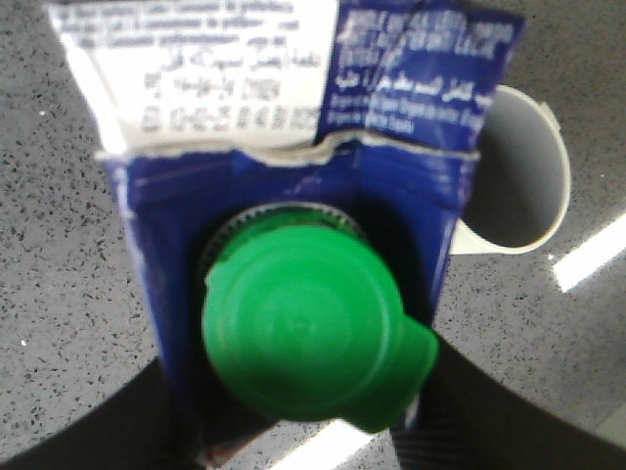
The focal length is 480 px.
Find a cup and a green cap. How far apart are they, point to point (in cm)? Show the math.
Cup: at (515, 210), depth ≈ 26.4 cm
Green cap: at (311, 340), depth ≈ 7.1 cm
Offset in the image plane ≈ 11.3 cm
Depth offset = 26.4 − 7.1 = 19.3 cm
Straight-line distance = √(offset in the image plane² + depth offset²) = √(11.3² + 19.3²) = 22.4 cm
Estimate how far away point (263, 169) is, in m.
0.077
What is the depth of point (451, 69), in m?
0.072
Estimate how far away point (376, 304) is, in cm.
7.2
